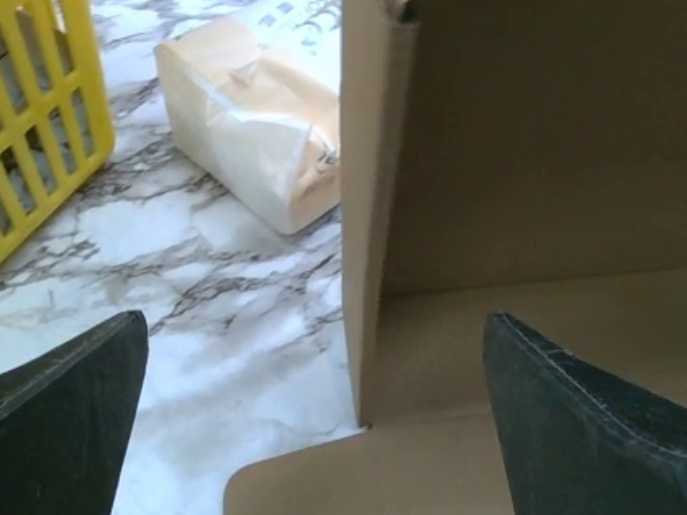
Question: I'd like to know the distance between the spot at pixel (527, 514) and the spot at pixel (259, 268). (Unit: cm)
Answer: About 20.2 centimeters, straight-line.

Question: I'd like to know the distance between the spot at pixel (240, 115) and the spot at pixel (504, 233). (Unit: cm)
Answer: About 12.7 centimeters, straight-line.

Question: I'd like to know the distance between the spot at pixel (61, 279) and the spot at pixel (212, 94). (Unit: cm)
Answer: About 11.2 centimeters, straight-line.

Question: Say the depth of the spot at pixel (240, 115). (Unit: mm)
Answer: The camera is 283 millimeters from the spot at pixel (240, 115).

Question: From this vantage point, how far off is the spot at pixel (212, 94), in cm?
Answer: It's about 28.5 centimeters away.

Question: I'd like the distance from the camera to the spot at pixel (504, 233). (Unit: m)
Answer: The depth is 0.237 meters.

